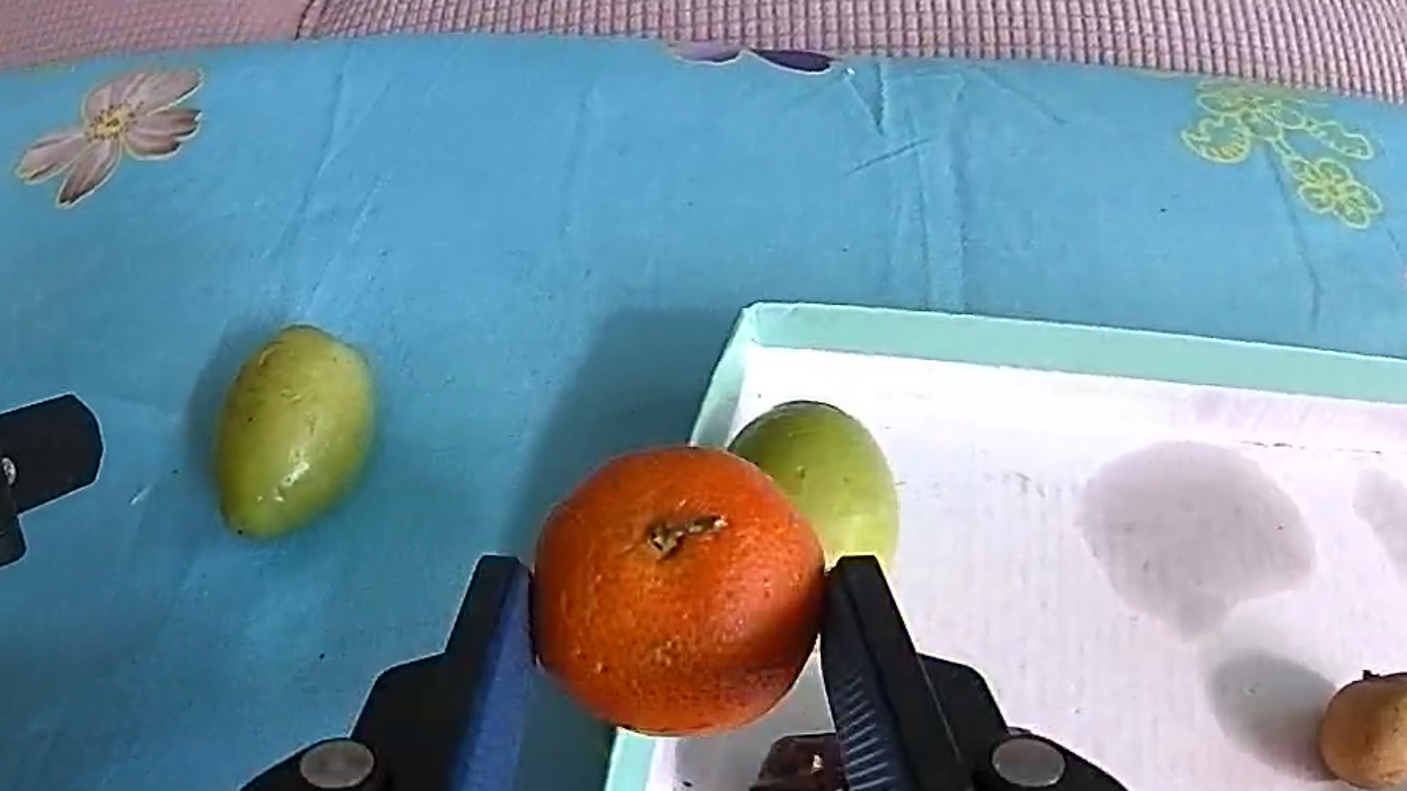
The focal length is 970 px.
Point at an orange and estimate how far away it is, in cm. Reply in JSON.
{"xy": [676, 571], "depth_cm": 11.1}
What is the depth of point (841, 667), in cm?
10.6
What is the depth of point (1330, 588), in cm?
17.8
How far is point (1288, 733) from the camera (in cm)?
15.8
